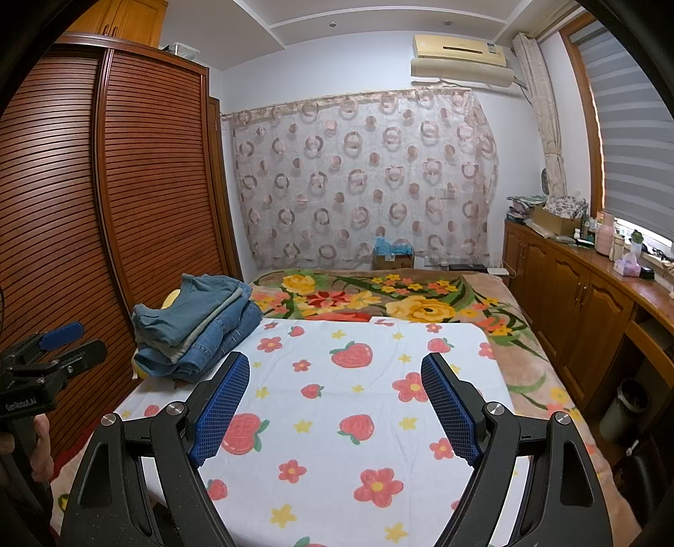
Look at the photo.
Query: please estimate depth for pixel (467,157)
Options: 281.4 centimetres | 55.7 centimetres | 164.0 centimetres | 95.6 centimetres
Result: 164.0 centimetres
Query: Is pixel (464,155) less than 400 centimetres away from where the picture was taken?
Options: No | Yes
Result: Yes
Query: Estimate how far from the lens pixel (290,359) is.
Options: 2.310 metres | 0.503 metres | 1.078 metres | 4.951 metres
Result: 0.503 metres
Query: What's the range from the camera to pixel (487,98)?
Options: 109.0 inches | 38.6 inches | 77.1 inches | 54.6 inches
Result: 54.6 inches
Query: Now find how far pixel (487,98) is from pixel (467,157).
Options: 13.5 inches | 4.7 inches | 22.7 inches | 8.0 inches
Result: 22.7 inches
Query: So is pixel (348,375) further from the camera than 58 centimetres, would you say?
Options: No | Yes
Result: No
